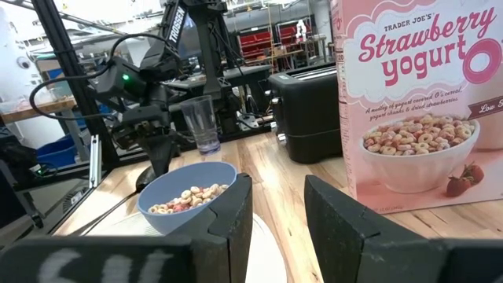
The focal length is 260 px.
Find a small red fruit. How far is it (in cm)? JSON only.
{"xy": [460, 184], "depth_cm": 31.0}
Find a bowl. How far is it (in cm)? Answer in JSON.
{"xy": [411, 174], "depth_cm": 30.9}
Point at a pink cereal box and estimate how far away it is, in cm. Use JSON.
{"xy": [418, 46], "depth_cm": 25.3}
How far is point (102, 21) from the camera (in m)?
3.854
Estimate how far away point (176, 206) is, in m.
0.366
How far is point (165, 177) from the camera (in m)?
0.434
